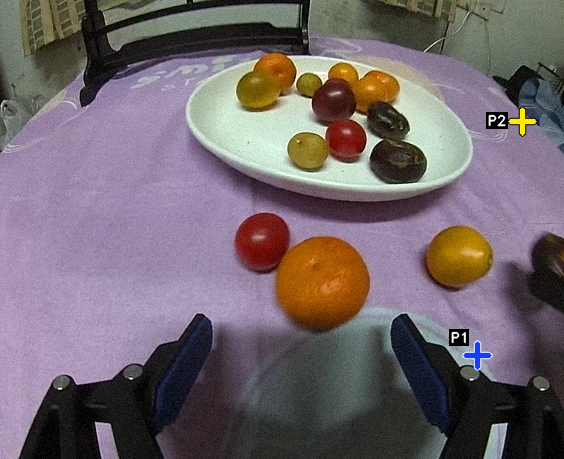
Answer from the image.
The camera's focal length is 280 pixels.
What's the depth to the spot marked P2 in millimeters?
306 mm
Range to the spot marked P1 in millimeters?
117 mm
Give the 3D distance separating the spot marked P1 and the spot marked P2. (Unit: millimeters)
436 mm
